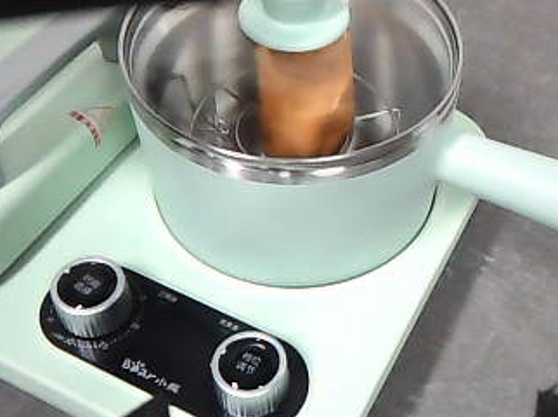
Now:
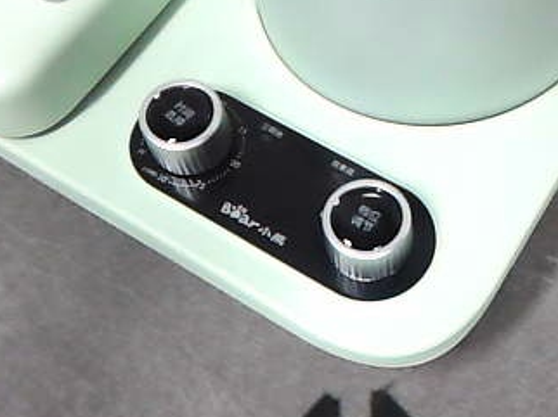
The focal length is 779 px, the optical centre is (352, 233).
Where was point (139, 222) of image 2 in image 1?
[47, 380]
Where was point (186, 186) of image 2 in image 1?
[90, 346]
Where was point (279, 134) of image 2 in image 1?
[174, 299]
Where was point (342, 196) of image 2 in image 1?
[228, 346]
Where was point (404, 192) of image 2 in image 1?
[281, 341]
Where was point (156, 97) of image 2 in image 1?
[67, 272]
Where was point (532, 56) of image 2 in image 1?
[378, 229]
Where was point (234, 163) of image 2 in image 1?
[134, 325]
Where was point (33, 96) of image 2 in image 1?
out of view
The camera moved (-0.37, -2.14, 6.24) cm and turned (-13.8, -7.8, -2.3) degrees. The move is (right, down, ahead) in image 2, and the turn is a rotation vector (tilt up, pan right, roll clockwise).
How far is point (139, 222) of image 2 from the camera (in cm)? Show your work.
In image 1: (47, 380)
Lens distortion: small
With the camera's turn undone = (47, 380) rotated by (13.8, 7.8, 2.3) degrees = (166, 179)
Parallax in y = 179 − 222 = -43 px
Pixels from centre = 179 − 233 = -54 px
Depth = (focal length × move down − pixels from centre × move ahead) / parallax = (779 × (-2.14) − (-54) × 6.24) / (-43) = (-1667.06 − (-336.96)) / (-43) = -1330.1 / (-43) = 30.9 cm
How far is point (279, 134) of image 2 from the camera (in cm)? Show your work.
In image 1: (174, 299)
Lens distortion: small
With the camera's turn undone = (174, 299) rotated by (13.8, 7.8, 2.3) degrees = (283, 106)
Parallax in y = 106 − 134 = -28 px
Pixels from centre = 106 − 233 = -127 px
Depth = (focal length × move down − pixels from centre × move ahead) / parallax = (779 × (-2.14) − (-127) × 6.24) / (-28) = (-1667.06 − (-792.48)) / (-28) = -874.58 / (-28) = 31.2 cm
